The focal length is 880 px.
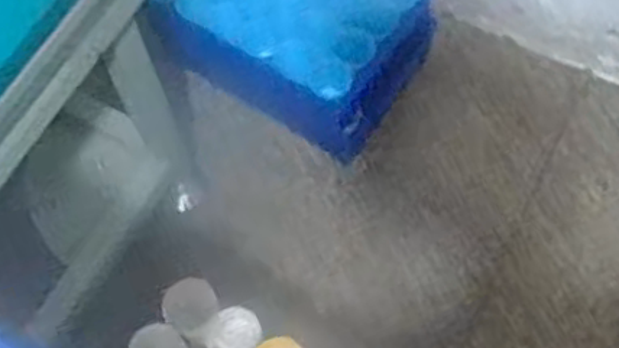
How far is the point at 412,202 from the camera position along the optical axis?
4.508ft

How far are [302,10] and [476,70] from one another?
0.313 meters

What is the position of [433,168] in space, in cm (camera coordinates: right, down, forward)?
(19.5, -0.9, 138.5)

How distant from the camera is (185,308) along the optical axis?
102.4 cm

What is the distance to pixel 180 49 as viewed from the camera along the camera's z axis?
4.560 ft

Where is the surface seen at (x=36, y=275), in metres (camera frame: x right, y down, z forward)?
(-0.383, 0.142, 1.239)

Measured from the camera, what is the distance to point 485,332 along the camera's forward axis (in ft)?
4.267

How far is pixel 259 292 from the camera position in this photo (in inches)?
52.77

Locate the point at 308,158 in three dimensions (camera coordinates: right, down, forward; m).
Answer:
(-0.001, -0.025, 1.376)

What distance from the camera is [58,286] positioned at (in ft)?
4.146

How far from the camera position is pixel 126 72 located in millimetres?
1089

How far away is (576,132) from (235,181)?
21.60 inches

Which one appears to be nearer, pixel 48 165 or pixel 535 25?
pixel 48 165

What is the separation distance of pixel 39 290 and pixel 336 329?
431 millimetres

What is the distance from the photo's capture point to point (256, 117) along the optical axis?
4.580ft

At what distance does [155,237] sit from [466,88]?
1.802ft

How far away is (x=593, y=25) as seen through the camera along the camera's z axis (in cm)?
137.6

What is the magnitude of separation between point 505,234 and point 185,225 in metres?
0.495

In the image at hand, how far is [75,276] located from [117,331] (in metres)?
0.112
